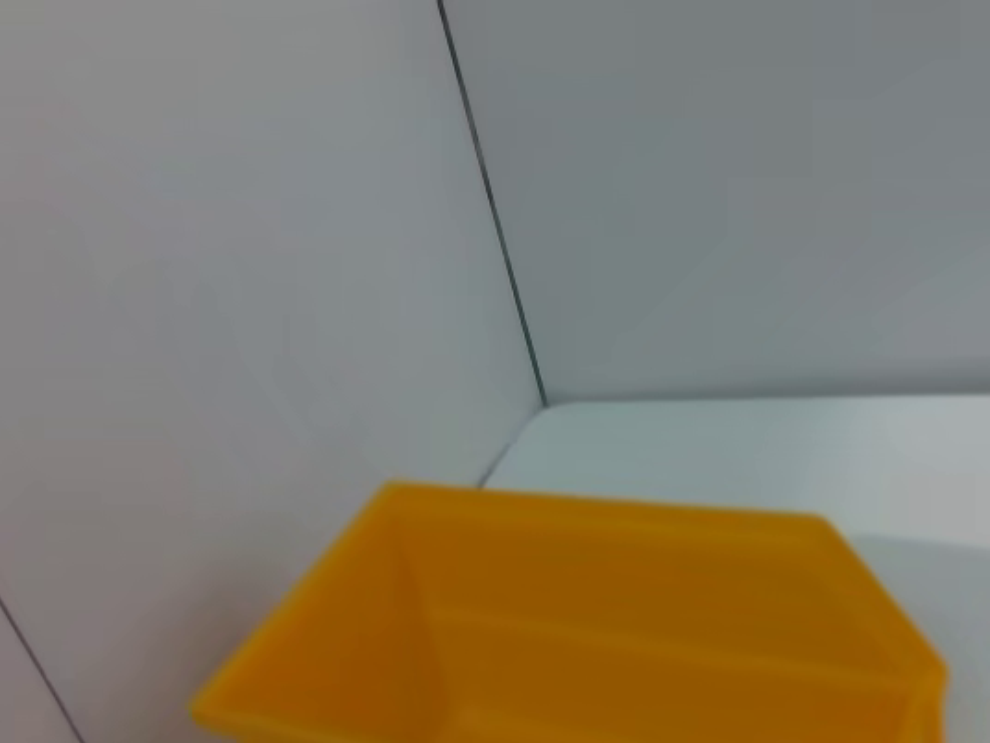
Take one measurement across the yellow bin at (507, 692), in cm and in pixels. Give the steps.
Actual span ≈ 24.8 cm
Edges: (209, 685), (942, 685)
Span in pixels = 942 - 209 = 733 px
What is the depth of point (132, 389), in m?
0.463
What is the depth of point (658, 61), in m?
0.604
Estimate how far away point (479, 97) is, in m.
0.659
